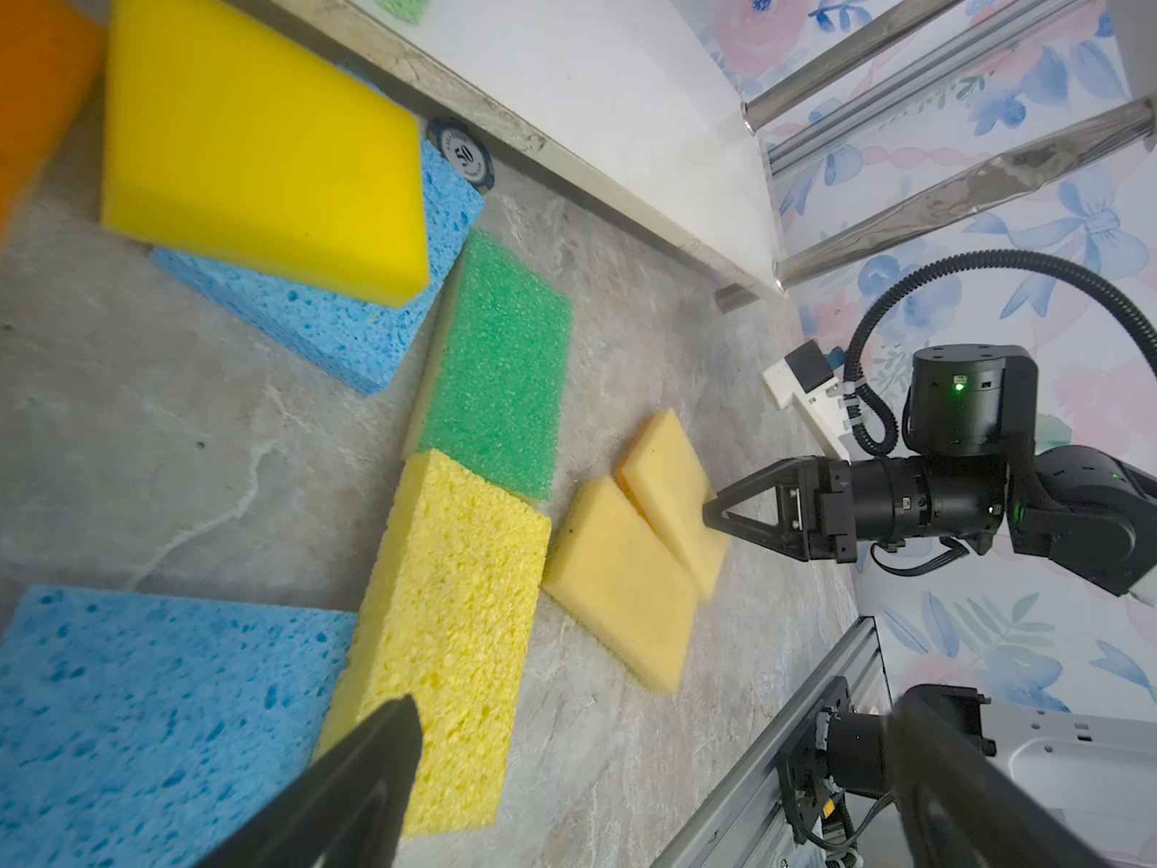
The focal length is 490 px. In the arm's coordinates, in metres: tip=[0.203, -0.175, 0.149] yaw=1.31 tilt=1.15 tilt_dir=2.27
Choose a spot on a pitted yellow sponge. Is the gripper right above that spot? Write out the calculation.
Pitted yellow sponge: at (664, 483)
Where the gripper would land: (369, 700)
Error right in the picture: about 0.174 m
Error up in the picture: about 0.113 m
Picture right, in the arm's axes = (cos(yaw), sin(yaw)) = (cos(1.31), sin(1.31)) = (0.258, 0.966)
Picture up, in the arm's axes = (-sin(yaw), cos(yaw)) = (-0.966, 0.258)
Move = error right * picture right + error up * picture up = 0.174 * (0.258, 0.966) + 0.113 * (-0.966, 0.258) = (-0.064, 0.197) m
Target = tip + move = (0.203, -0.175) + (-0.064, 0.197) = (0.139, 0.022) m
Length of the move = sqrt((-0.064)^2 + 0.197^2) = 0.207 m
Lined up (within 0.02 m)? 0.207 >= 0.02, so no
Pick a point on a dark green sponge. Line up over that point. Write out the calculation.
Dark green sponge: at (486, 414)
Where the gripper would land: (369, 700)
Error right in the picture: about 0.033 m
Error up in the picture: about 0.109 m
Picture right, in the arm's axes = (cos(yaw), sin(yaw)) = (cos(1.31), sin(1.31)) = (0.258, 0.966)
Picture up, in the arm's axes = (-sin(yaw), cos(yaw)) = (-0.966, 0.258)
Move = error right * picture right + error up * picture up = 0.033 * (0.258, 0.966) + 0.109 * (-0.966, 0.258) = (-0.097, 0.060) m
Target = tip + move = (0.203, -0.175) + (-0.097, 0.060) = (0.106, -0.115) m
Length of the move = sqrt((-0.097)^2 + 0.060^2) = 0.114 m
Lined up before the move (within 0.02 m)? 0.114 >= 0.02, so no
